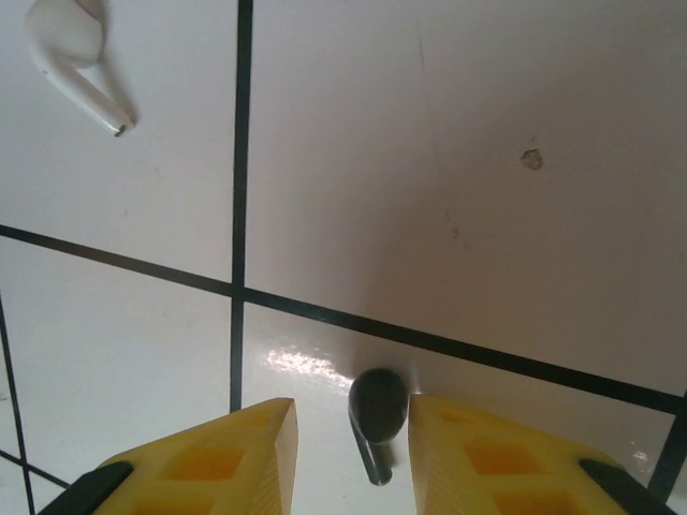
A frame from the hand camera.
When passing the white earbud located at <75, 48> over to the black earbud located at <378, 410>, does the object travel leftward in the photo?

no

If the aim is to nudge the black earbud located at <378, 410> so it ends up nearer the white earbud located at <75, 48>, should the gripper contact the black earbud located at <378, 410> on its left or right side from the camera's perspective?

right

